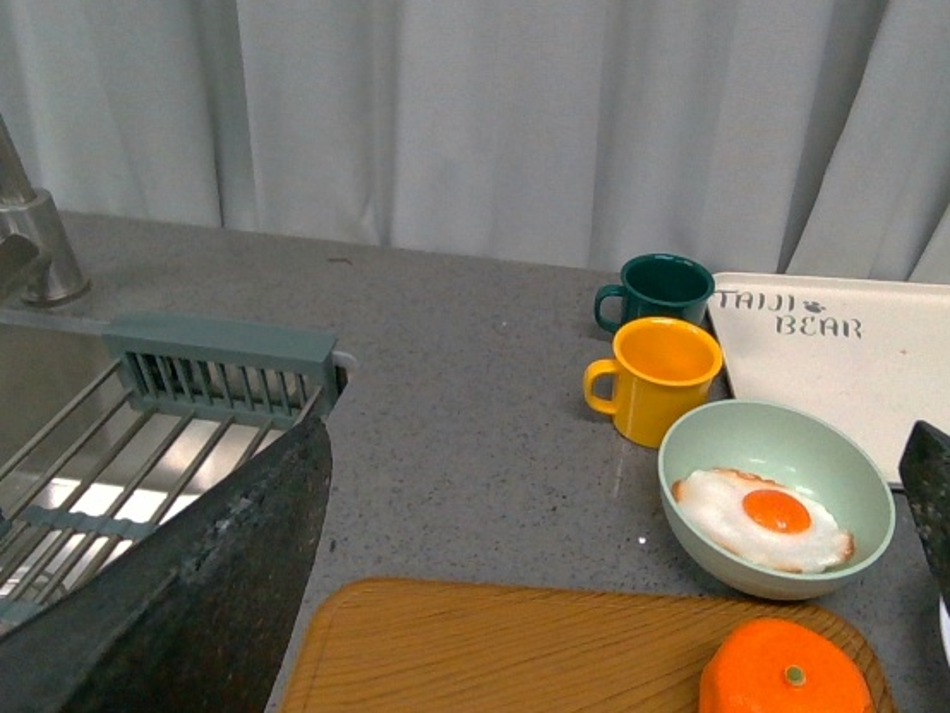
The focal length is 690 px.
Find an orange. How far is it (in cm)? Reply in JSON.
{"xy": [775, 667], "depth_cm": 28.9}
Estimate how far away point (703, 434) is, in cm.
44.5
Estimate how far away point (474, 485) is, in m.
0.45
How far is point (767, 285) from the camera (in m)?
0.68
